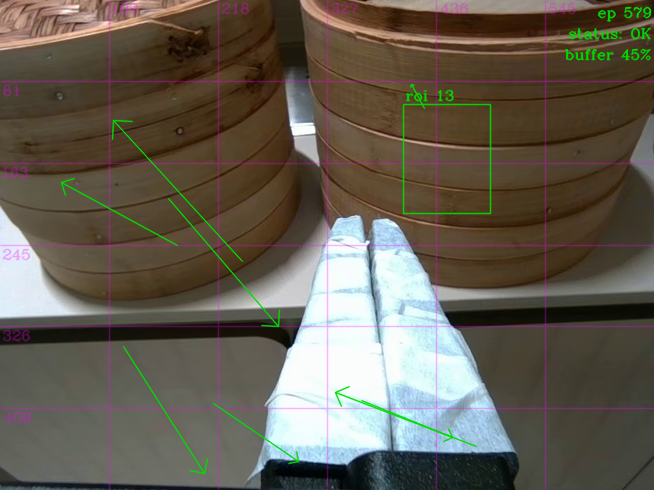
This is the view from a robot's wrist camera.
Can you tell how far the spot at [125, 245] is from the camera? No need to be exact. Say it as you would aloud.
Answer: Thirteen inches.
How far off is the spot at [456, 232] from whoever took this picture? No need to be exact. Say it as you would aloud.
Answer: Twelve inches.
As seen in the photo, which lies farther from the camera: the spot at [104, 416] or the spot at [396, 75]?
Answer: The spot at [104, 416].
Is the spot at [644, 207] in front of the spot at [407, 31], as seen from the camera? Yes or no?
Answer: No.
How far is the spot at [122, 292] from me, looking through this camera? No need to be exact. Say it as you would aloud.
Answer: Fourteen inches.
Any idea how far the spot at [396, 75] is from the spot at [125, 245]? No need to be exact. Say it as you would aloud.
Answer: Nine inches.
